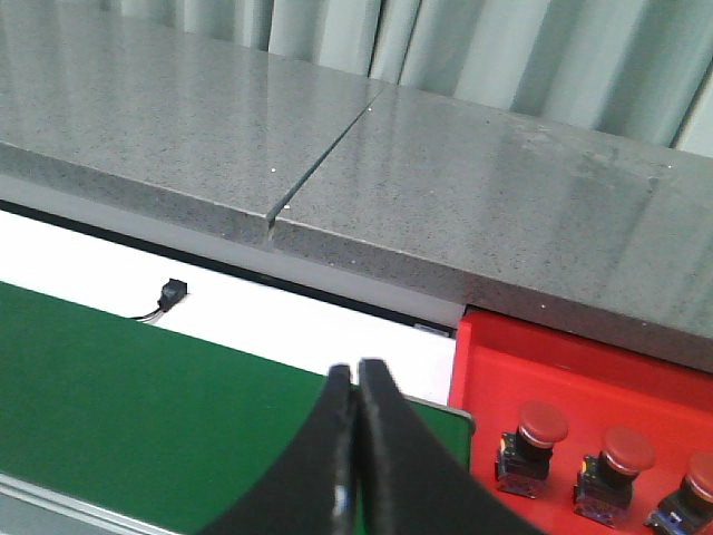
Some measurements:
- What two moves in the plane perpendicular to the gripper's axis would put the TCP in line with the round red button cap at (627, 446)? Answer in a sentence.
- Go 198 mm to the right and 205 mm down.
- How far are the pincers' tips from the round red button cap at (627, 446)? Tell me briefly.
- About 370 mm straight-line.
